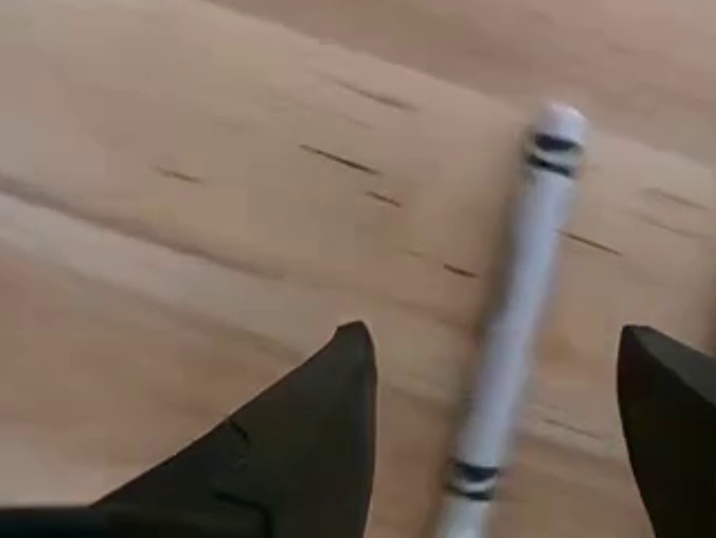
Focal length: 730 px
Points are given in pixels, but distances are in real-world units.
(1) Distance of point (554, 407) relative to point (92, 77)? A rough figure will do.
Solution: The Euclidean distance from point (92, 77) to point (554, 407) measures 108 millimeters.
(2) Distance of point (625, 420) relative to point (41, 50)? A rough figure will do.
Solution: The Euclidean distance from point (41, 50) to point (625, 420) measures 124 millimeters.
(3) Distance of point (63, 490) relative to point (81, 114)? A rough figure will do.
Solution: The Euclidean distance from point (81, 114) to point (63, 490) measures 72 millimeters.
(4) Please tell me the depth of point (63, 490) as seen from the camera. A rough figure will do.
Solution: In camera coordinates, point (63, 490) has a depth of 149 millimeters.
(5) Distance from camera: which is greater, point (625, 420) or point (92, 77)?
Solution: Of point (625, 420) and point (92, 77), the more distant from the viewpoint is point (92, 77).
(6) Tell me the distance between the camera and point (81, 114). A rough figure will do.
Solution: Along the camera's viewing axis, point (81, 114) is 142 millimeters out.
